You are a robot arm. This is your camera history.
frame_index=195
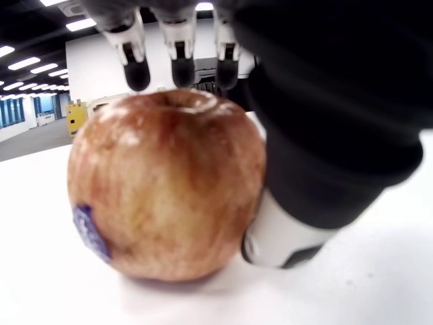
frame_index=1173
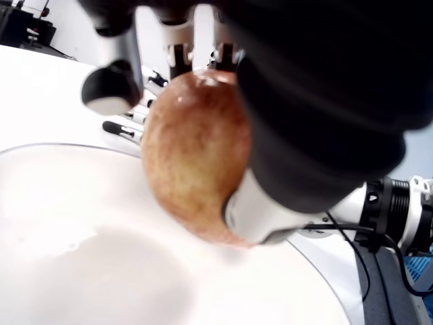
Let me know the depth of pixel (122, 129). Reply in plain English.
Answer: I'd estimate 0.282 meters.
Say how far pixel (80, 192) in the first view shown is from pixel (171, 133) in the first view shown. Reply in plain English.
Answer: Around 0.033 meters.
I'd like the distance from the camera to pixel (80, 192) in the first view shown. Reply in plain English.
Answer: That's 0.076 meters.
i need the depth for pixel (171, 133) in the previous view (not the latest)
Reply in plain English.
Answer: That's 0.074 meters.
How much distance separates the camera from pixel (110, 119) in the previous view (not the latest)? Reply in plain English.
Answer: Pixel (110, 119) in the previous view (not the latest) sits about 0.080 meters away.
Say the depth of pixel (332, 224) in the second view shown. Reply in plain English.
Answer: 0.179 meters, roughly.
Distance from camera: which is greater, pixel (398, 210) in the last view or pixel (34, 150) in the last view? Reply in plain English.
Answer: Pixel (398, 210) in the last view, I'd say.
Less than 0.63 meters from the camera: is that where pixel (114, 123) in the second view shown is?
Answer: yes
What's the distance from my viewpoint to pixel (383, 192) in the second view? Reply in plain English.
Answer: Depth: 0.166 meters.
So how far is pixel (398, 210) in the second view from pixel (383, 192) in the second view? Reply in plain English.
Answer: About 0.019 meters.
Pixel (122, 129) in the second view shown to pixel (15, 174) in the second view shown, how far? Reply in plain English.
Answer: Close to 0.188 meters.
